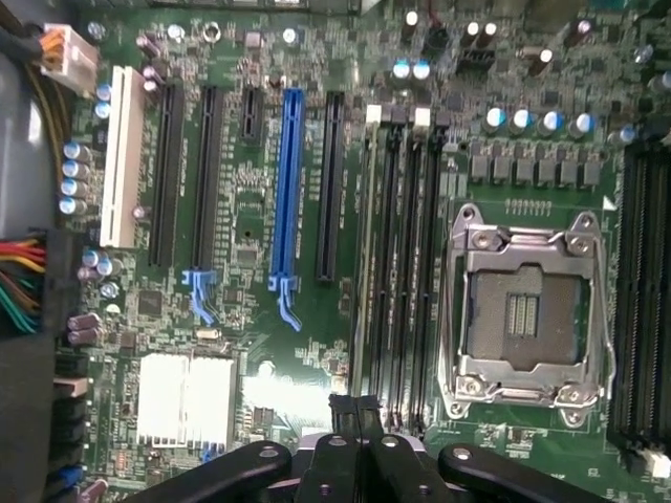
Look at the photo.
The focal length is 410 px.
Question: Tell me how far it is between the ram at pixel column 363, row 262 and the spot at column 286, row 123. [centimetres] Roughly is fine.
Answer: 8 centimetres

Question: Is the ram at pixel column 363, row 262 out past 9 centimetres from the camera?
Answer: yes

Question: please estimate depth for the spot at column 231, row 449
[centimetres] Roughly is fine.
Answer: 20 centimetres

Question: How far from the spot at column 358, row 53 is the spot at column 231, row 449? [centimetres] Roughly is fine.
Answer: 20 centimetres

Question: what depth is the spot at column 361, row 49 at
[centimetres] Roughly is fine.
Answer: 20 centimetres

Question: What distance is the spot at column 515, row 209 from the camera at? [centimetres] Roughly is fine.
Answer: 20 centimetres

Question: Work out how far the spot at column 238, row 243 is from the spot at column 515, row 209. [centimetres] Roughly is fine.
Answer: 14 centimetres

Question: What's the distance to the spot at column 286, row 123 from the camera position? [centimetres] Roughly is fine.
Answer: 20 centimetres

